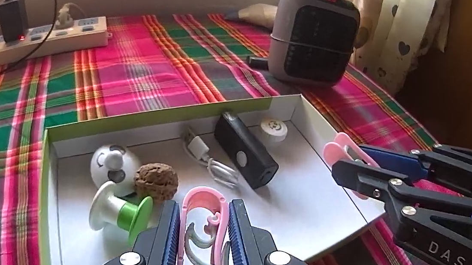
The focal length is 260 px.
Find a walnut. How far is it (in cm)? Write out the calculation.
Location: (155, 181)
Endpoints: (134, 182), (177, 182)
Size in the image = 177 - 134 = 43 px
Real size ≈ 3.0 cm
Distance from the camera = focal length × real size / size in the image = 260 × 3.0 / 43 = 18.1 cm
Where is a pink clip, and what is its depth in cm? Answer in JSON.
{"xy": [203, 196], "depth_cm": 11.7}
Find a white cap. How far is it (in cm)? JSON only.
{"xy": [272, 130], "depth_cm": 23.2}
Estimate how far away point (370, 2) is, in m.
0.39
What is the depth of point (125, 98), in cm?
27.0
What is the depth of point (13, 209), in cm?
16.0
